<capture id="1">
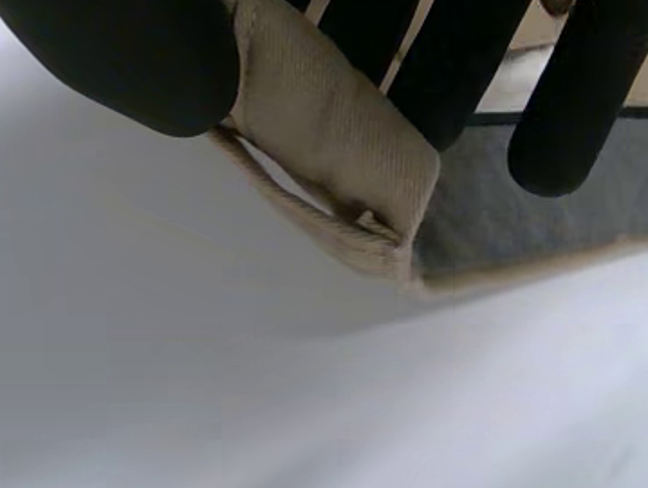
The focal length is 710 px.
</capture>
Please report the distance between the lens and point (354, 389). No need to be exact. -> I'd say 19 cm.
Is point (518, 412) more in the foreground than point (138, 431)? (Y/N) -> N
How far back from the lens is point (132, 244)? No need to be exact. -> That's 17 cm.
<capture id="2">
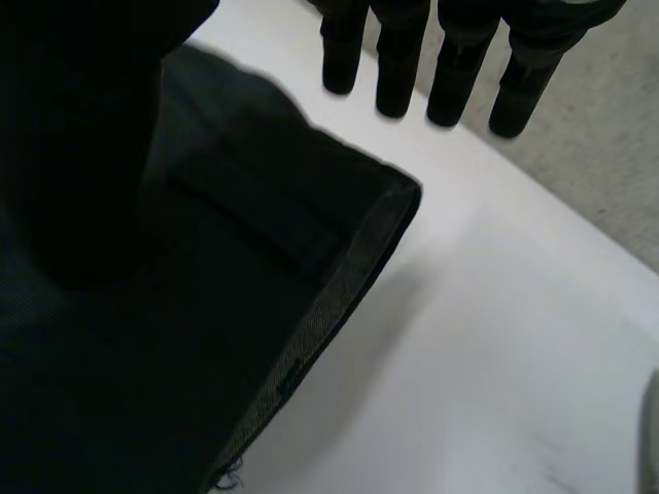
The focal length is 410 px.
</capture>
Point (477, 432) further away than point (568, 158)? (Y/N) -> N
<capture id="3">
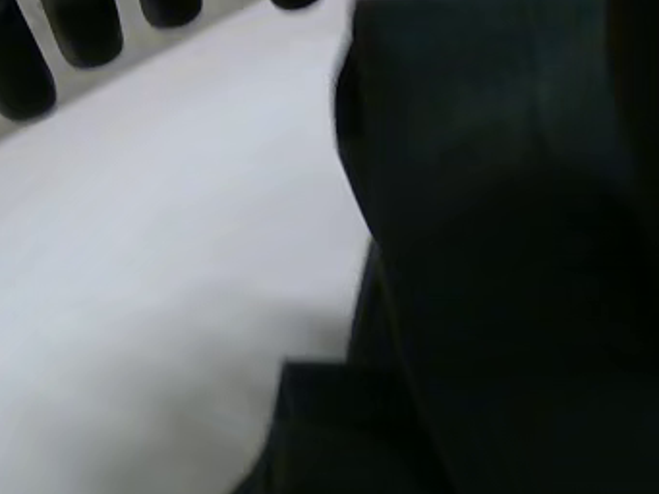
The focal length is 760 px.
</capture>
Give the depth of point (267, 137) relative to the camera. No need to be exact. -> It's about 41 cm away.
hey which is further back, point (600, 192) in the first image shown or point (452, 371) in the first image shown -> Point (600, 192) in the first image shown lies farther out.
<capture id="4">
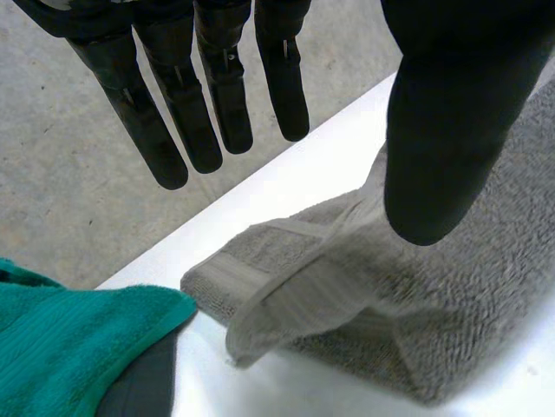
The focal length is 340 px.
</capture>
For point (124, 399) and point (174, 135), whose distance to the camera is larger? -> Point (174, 135) sits farther back.
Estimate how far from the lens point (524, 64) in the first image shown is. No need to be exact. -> That's 23 cm.
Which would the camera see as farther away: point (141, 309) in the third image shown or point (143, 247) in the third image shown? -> Point (143, 247) in the third image shown is deeper.
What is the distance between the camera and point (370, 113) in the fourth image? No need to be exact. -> Roughly 67 cm from the viewpoint.
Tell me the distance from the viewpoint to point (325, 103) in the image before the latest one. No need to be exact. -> The depth is 42 cm.
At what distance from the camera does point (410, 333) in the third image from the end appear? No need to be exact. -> Roughly 21 cm.
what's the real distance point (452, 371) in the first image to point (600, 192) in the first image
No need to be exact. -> Around 8 cm, point to point.
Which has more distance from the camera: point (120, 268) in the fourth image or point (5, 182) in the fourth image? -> It would be point (120, 268) in the fourth image.
